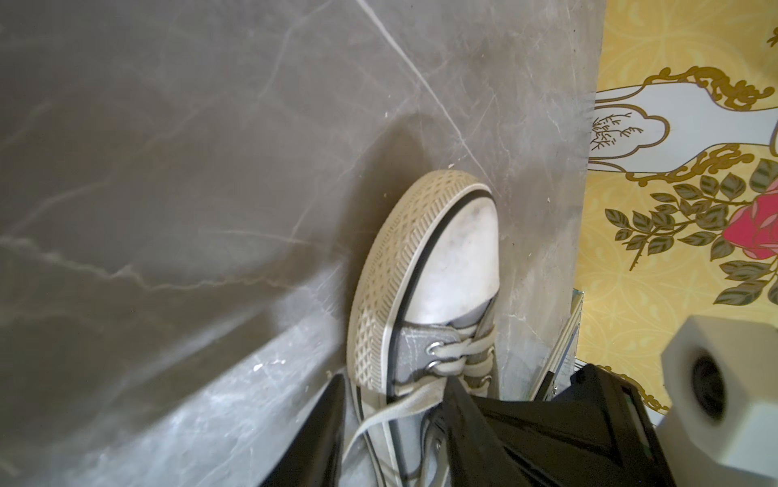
Operator: How far is it, along the gripper's heading, from the fingertips to the shoe? [inches]
Robot: 0.9
Operator: Should the end effector go left or right so it's aligned with the shoe?
Robot: right
